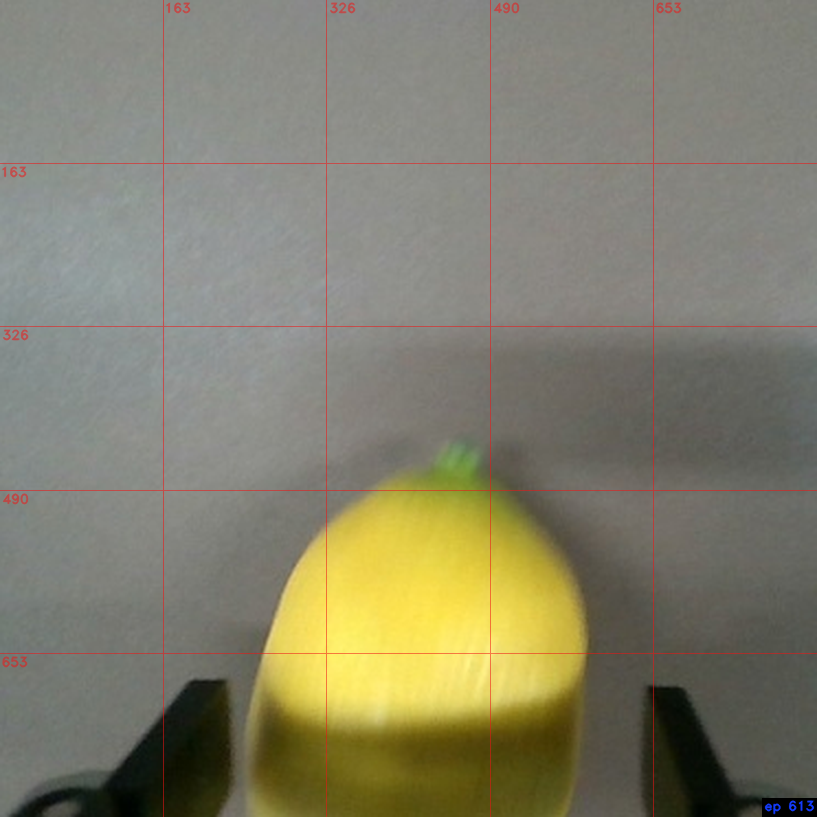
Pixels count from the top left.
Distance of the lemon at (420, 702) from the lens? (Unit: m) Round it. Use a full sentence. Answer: The range from the camera to the lemon at (420, 702) is 0.15 meters.
